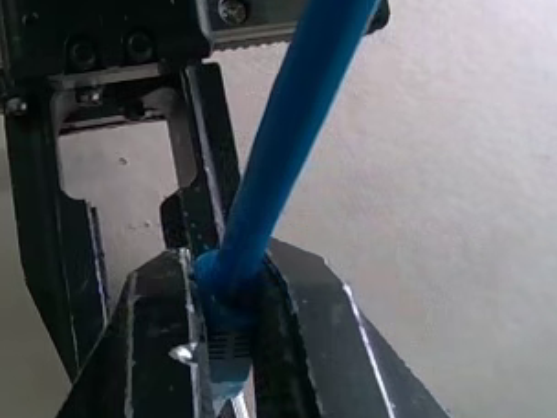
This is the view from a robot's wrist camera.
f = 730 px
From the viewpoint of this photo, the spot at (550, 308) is 20.3 centimetres away.
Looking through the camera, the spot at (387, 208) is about 20.8 centimetres away.
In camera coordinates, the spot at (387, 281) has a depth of 19.6 centimetres.
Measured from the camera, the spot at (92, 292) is 13.1 centimetres away.
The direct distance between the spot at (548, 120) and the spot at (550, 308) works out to 6.8 centimetres.
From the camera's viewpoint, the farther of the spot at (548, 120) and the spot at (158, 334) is the spot at (548, 120).
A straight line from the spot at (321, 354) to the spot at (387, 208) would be 14.0 centimetres long.
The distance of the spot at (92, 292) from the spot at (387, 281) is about 8.9 centimetres.
